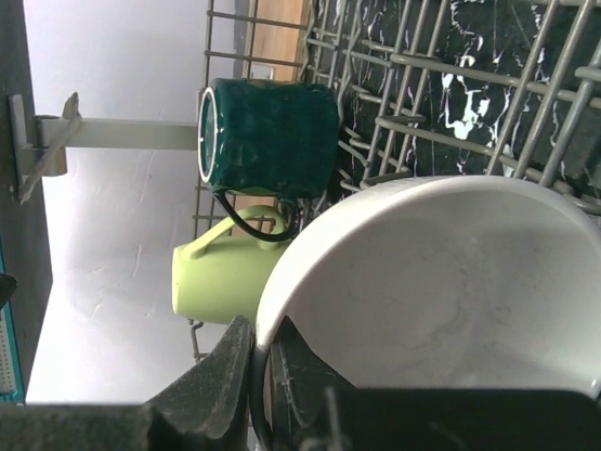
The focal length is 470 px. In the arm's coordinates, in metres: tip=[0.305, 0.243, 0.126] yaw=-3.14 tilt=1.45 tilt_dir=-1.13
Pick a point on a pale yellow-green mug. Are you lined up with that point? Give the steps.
Pale yellow-green mug: at (221, 265)
Where the gripper would land, going straight down: (355, 323)
Error right in the image ≈ -0.225 m
Error up in the image ≈ 0.074 m
Image right, in the arm's axes = (cos(yaw), sin(yaw)) = (cos(-3.14), sin(-3.14)) = (-1.000, -0.002)
Image up, in the arm's axes = (-sin(yaw), cos(yaw)) = (0.002, -1.000)
Move = error right × image right + error up × image up = -0.225 × (-1.000, -0.002) + 0.074 × (0.002, -1.000) = (0.225, -0.074) m
New position = tip + move = (0.305, 0.243) + (0.225, -0.074) = (0.530, 0.169) m
Distance to move = √(0.225² + (-0.074)²) = 0.237 m
Lined up (within 0.02 m)? 0.237 ≥ 0.02, so no
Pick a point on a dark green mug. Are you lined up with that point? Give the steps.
Dark green mug: at (269, 119)
Where the gripper would land, going straight down: (355, 323)
Error right in the image ≈ -0.127 m
Error up in the image ≈ 0.152 m
Image right, in the arm's axes = (cos(yaw), sin(yaw)) = (cos(-3.14), sin(-3.14)) = (-1.000, -0.002)
Image up, in the arm's axes = (-sin(yaw), cos(yaw)) = (0.002, -1.000)
Move = error right × image right + error up × image up = -0.127 × (-1.000, -0.002) + 0.152 × (0.002, -1.000) = (0.127, -0.152) m
New position = tip + move = (0.305, 0.243) + (0.127, -0.152) = (0.432, 0.091) m
Distance to move = √(0.127² + (-0.152)²) = 0.198 m
Lined up (within 0.02 m)? 0.198 ≥ 0.02, so no
